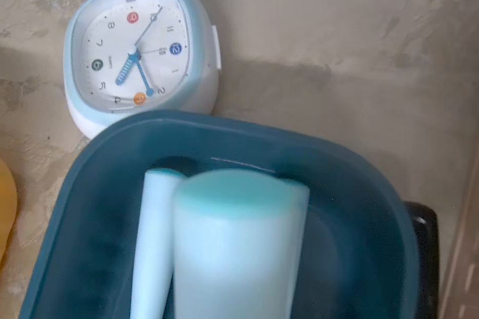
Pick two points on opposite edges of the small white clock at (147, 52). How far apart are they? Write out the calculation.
Actual size ≈ 9.7 cm
Opposite edges: (64, 70), (217, 38)
Size in the image = √((217 - 64)² + (70 - 38)²) = 156 px
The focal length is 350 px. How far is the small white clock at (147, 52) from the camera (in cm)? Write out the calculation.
Depth = focal length · actual size / size in the image = 350 · 9.7 / 156 = 21.8 cm
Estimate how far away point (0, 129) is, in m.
0.257
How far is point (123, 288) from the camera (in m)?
0.219
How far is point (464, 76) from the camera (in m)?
0.225
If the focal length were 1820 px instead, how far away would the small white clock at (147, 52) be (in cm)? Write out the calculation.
Depth = focal length · actual size / size in the image = 1820 · 9.7 / 156 = 113.2 cm
